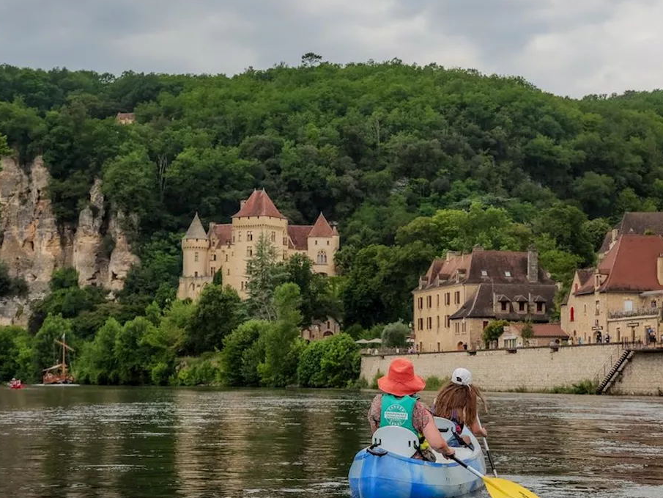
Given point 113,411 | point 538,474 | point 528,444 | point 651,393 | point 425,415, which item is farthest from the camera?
point 651,393

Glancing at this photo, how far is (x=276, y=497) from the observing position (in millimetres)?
20864

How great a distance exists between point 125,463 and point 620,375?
44.0 meters

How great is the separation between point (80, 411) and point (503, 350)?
30.9 metres

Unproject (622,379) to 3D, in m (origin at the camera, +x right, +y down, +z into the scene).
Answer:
(14.63, 6.56, 66.67)

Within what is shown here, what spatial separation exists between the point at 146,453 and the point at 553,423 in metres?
15.3

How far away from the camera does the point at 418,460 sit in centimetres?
1920

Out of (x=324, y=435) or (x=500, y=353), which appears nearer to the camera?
(x=324, y=435)

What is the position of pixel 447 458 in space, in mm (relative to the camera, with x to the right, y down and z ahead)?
(1739, 3118, 19870)

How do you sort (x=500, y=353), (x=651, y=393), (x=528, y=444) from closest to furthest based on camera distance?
(x=528, y=444) → (x=651, y=393) → (x=500, y=353)

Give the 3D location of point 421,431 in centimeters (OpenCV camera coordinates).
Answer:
(131, 266, 1943)

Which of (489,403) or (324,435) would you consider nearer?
(324,435)

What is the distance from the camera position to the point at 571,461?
87.4ft

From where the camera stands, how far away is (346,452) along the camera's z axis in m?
29.8

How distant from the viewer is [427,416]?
19448mm

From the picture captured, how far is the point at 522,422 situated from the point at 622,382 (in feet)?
88.2

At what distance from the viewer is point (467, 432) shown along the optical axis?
2104 centimetres

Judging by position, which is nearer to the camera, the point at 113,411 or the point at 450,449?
the point at 450,449

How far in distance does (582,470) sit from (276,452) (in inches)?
313

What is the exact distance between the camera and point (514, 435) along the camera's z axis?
34.7 m

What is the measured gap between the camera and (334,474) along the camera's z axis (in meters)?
24.4

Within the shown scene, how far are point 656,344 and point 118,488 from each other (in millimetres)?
47394

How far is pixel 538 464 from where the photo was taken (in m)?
26.0
